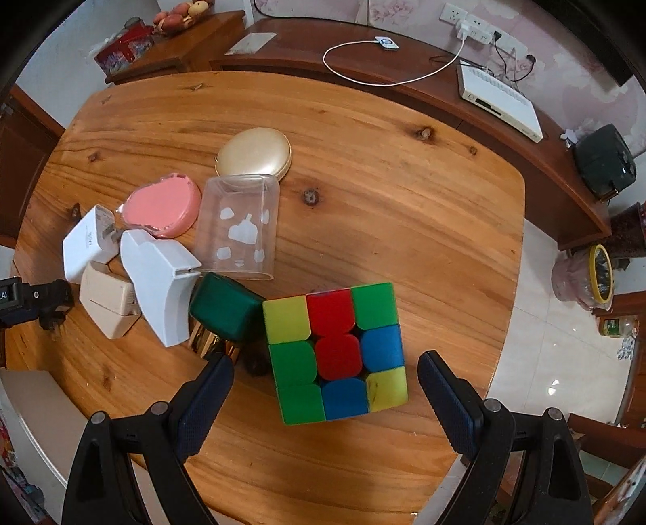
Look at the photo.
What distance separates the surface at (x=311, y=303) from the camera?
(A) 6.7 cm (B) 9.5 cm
B
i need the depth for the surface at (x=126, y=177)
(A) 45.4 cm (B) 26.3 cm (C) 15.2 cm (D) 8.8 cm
C
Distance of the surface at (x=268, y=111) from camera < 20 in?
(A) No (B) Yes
B
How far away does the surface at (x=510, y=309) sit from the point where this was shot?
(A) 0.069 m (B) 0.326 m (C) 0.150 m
C
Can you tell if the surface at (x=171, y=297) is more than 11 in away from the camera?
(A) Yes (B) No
B
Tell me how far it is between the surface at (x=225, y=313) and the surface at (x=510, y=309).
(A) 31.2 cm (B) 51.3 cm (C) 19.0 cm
C
